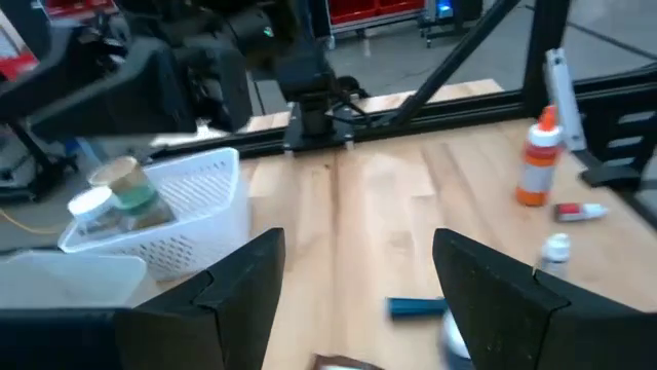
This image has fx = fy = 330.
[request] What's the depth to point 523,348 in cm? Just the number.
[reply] 6.5
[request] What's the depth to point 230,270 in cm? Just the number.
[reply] 7.5
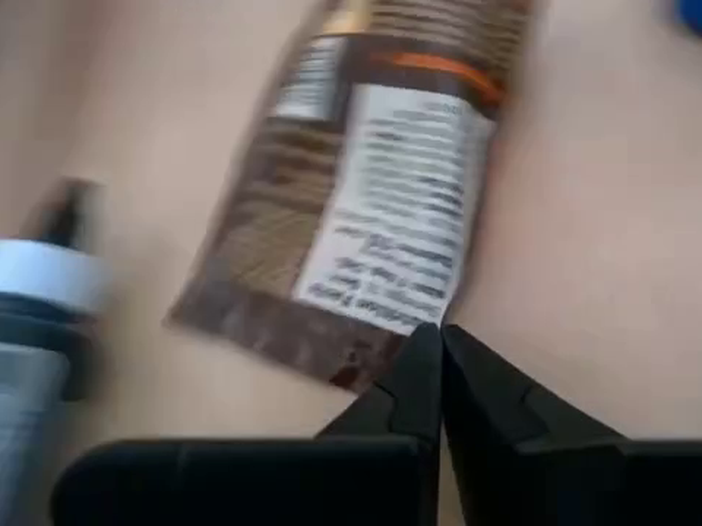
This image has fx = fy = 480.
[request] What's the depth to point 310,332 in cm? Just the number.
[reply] 12.6
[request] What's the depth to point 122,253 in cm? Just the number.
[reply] 15.7
